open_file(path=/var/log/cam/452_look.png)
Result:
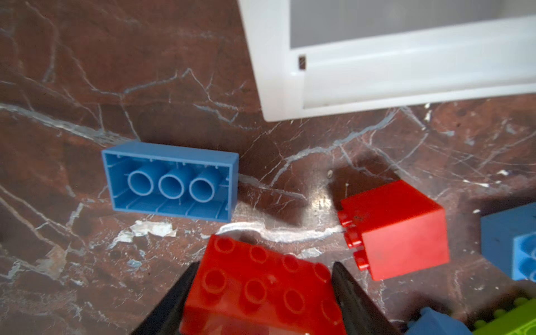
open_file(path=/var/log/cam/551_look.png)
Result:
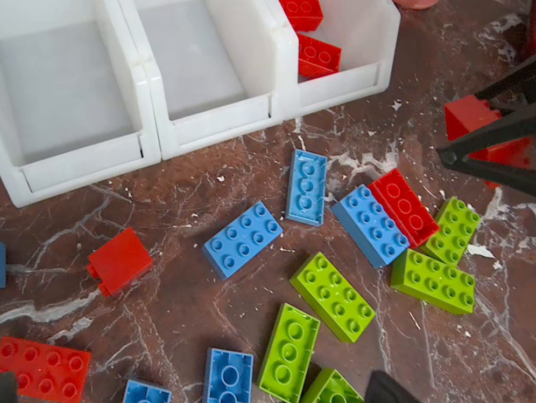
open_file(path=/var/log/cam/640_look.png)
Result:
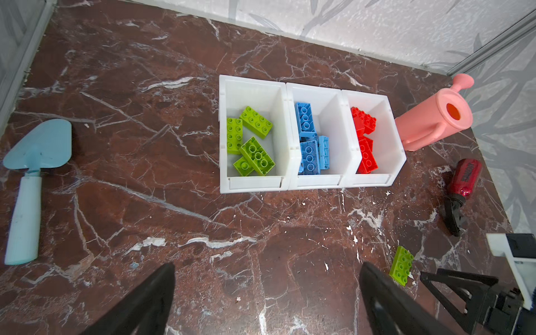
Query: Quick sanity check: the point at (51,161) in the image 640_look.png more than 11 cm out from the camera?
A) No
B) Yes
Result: B) Yes
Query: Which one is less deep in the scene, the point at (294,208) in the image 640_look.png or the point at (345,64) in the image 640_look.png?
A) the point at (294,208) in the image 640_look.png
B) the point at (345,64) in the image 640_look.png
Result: A) the point at (294,208) in the image 640_look.png
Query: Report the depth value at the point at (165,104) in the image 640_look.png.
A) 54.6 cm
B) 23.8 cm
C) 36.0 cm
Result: C) 36.0 cm
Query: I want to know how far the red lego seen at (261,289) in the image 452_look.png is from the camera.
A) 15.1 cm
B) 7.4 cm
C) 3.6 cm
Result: B) 7.4 cm
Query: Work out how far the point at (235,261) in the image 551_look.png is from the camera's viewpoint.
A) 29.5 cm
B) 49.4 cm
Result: A) 29.5 cm
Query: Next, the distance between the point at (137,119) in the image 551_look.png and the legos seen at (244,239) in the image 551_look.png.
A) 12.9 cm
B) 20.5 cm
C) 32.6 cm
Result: A) 12.9 cm
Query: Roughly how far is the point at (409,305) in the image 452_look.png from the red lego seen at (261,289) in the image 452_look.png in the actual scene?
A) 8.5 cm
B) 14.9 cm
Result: B) 14.9 cm
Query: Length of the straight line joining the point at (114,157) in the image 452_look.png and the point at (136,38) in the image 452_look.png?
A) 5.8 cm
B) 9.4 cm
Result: A) 5.8 cm
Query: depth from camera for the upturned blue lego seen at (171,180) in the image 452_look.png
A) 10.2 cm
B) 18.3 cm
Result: A) 10.2 cm
